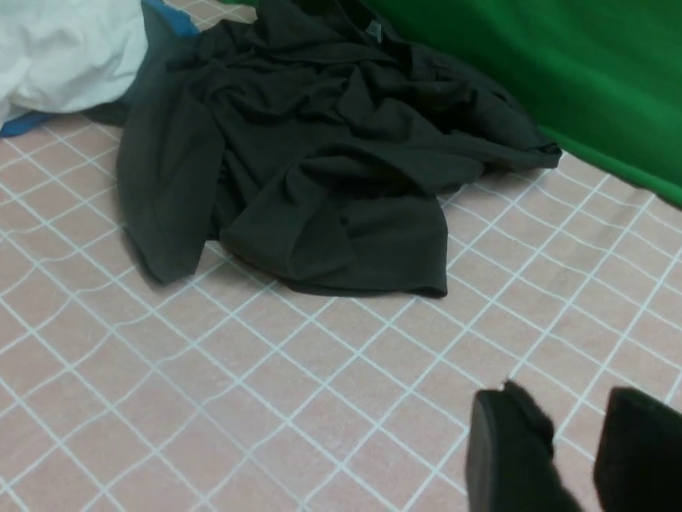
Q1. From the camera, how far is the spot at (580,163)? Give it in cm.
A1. Looks like 60.3cm.

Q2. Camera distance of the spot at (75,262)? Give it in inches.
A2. I'd estimate 19.9in.

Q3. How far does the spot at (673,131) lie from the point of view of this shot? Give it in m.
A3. The camera is 0.560m from the spot at (673,131).

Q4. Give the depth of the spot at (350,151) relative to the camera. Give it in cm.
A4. Looks like 52.2cm.

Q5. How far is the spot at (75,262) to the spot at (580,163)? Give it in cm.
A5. Best guess: 45.0cm.

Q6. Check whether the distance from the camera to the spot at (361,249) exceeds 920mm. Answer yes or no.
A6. No.

